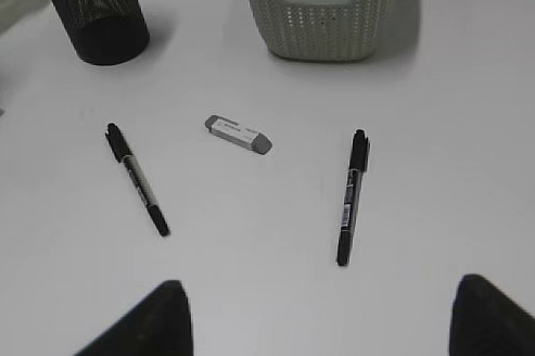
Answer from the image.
In the left-right direction, the pen is displaced from the claw by 1in to the right.
The pen has a depth from the camera of 17in.
